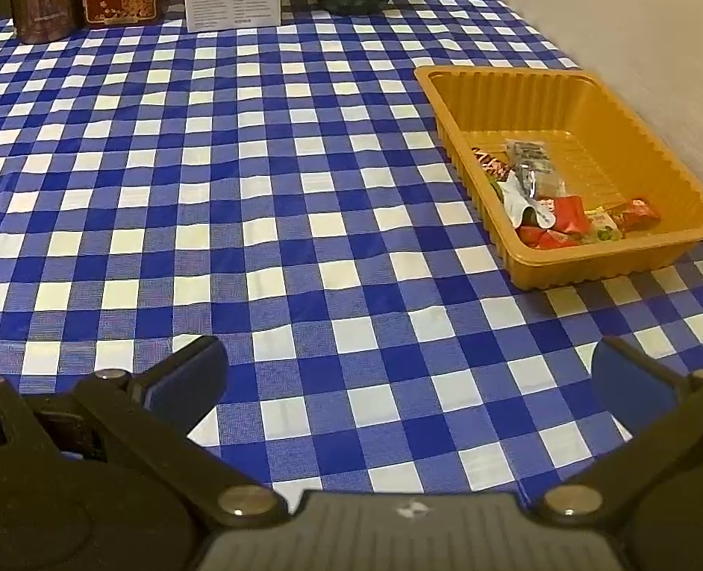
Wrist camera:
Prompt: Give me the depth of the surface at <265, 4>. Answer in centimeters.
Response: 66.9 centimeters

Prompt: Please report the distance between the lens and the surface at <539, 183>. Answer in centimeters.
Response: 45.7 centimeters

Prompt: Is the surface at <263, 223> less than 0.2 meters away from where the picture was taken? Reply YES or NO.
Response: NO

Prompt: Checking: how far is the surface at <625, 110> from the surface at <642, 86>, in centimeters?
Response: 13.4 centimeters

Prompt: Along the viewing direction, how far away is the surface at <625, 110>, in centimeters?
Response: 48.9 centimeters

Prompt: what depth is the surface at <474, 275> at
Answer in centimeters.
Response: 41.6 centimeters

